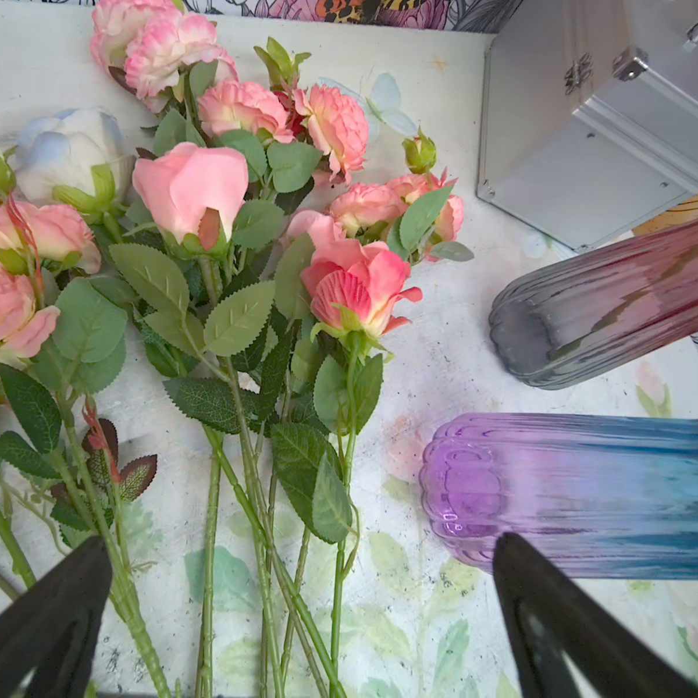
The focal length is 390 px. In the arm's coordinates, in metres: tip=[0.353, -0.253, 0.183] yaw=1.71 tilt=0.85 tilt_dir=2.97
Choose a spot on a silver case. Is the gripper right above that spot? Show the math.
Silver case: at (604, 151)
Spot straight below the gripper: (218, 511)
Gap right in the image ≈ 0.313 m
Gap up in the image ≈ 0.279 m
Image right, in the arm's axes = (cos(yaw), sin(yaw)) = (cos(1.71), sin(1.71)) = (-0.139, 0.990)
Image up, in the arm's axes = (-sin(yaw), cos(yaw)) = (-0.990, -0.139)
Move = gap right × image right + gap up × image up = 0.313 × (-0.139, 0.990) + 0.279 × (-0.990, -0.139) = (-0.320, 0.271) m
New position = tip + move = (0.353, -0.253) + (-0.320, 0.271) = (0.033, 0.018) m
Length of the move = √((-0.320)² + 0.271²) = 0.419 m
Lined up (within 0.02 m)? 0.419 ≥ 0.02, so no
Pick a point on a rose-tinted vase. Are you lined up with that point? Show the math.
Rose-tinted vase: at (623, 299)
Spot straight below the gripper: (218, 511)
Gap right in the image ≈ 0.269 m
Gap up in the image ≈ 0.134 m
Image right, in the arm's axes = (cos(yaw), sin(yaw)) = (cos(1.71), sin(1.71)) = (-0.139, 0.990)
Image up, in the arm's axes = (-sin(yaw), cos(yaw)) = (-0.990, -0.139)
Move = gap right × image right + gap up × image up = 0.269 × (-0.139, 0.990) + 0.134 × (-0.990, -0.139) = (-0.170, 0.248) m
New position = tip + move = (0.353, -0.253) + (-0.170, 0.248) = (0.183, -0.005) m
Length of the move = √((-0.170)² + 0.248²) = 0.301 m
Lined up (within 0.02 m)? 0.301 ≥ 0.02, so no
